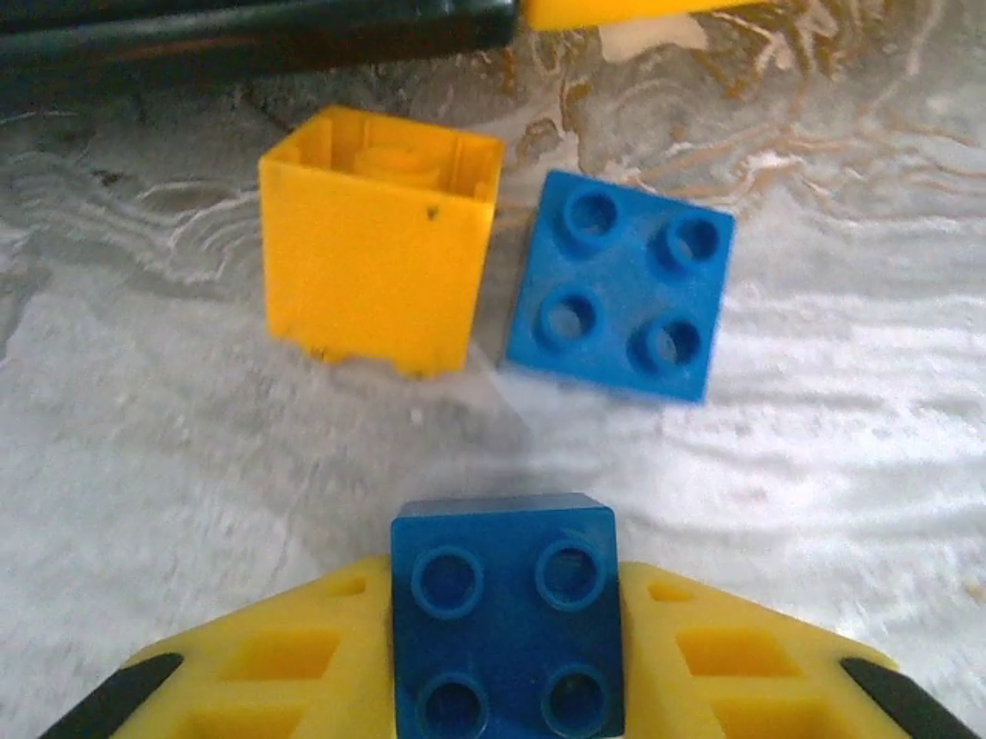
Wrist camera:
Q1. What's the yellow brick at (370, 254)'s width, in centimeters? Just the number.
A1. 3.2

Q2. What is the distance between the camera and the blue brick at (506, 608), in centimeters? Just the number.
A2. 8.0

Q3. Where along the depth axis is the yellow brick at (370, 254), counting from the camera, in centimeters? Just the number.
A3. 8.5

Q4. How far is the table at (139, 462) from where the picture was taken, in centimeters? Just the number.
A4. 10.3

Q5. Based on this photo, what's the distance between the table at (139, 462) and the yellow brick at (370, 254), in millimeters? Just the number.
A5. 58

